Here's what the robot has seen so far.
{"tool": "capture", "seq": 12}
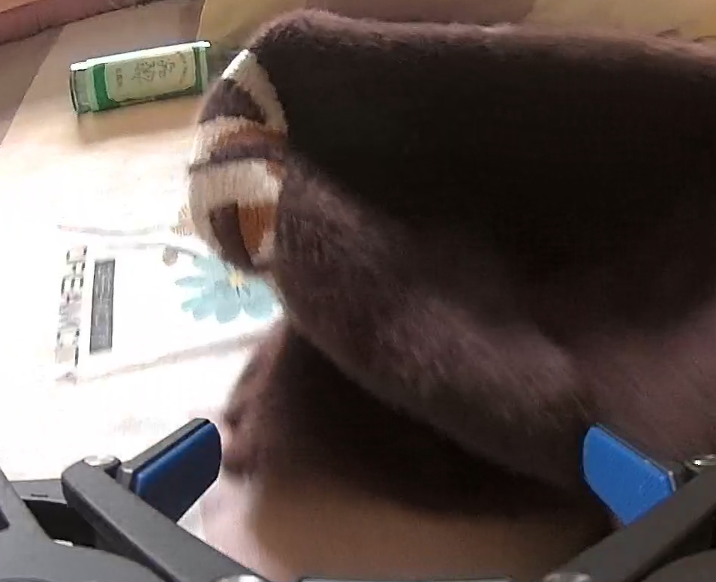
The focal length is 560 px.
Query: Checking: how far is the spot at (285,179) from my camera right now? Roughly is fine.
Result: I'd say 219 mm.
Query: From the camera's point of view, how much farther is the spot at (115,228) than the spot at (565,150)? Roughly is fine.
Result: My estimate is 111 mm.
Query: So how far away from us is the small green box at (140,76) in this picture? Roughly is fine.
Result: That's 427 mm.
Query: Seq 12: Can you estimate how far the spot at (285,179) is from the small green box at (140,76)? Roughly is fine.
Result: roughly 292 mm
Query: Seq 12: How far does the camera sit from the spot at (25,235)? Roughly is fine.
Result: It's 321 mm away.
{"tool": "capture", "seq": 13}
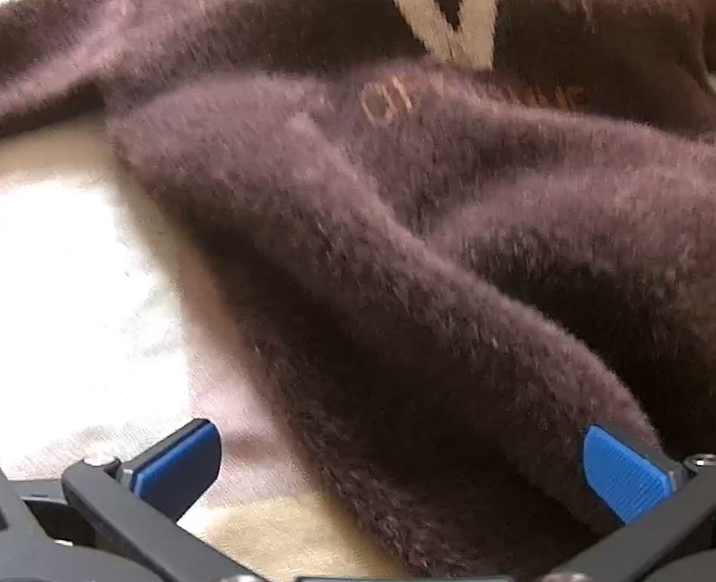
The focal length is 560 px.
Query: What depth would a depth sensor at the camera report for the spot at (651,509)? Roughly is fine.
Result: About 73 mm.
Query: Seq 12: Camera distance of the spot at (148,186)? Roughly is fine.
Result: 356 mm.
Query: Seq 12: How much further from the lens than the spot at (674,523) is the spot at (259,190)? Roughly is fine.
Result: Roughly 150 mm.
